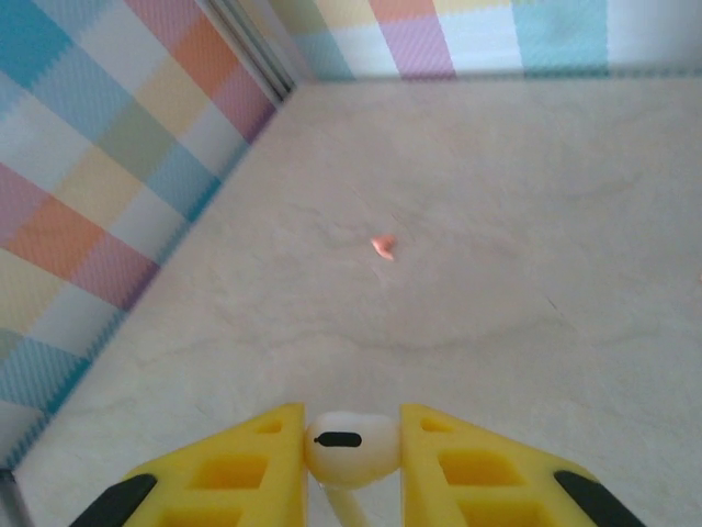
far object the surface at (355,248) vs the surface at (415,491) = The surface at (355,248)
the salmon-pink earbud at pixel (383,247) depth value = 17.6 inches
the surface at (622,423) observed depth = 11.1 inches
